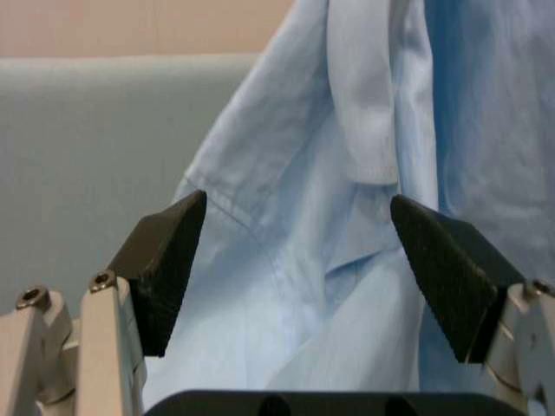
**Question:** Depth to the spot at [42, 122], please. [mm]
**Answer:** 418 millimetres

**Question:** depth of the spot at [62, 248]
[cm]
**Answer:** 44.5 centimetres

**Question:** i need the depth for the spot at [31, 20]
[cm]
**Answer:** 47.6 centimetres

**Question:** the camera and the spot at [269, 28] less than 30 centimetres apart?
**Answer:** no

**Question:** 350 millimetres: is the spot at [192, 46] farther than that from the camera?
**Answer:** yes

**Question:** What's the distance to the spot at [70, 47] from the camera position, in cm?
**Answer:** 50.9 centimetres

